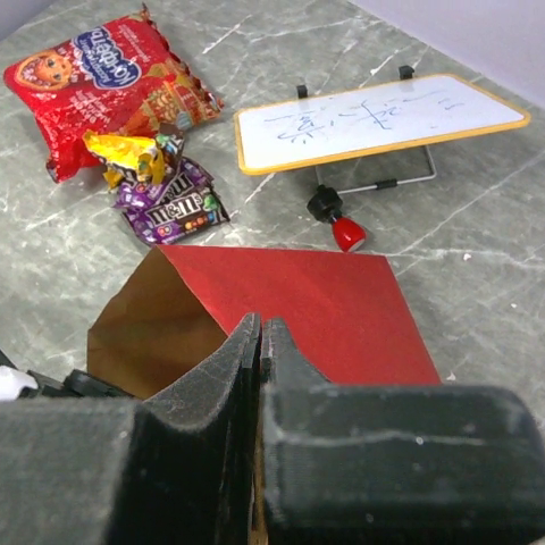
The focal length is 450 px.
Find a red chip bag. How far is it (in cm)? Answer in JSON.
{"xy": [116, 78], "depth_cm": 57.6}
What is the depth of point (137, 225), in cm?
54.2
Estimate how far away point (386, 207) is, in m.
0.567
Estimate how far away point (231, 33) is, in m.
0.686
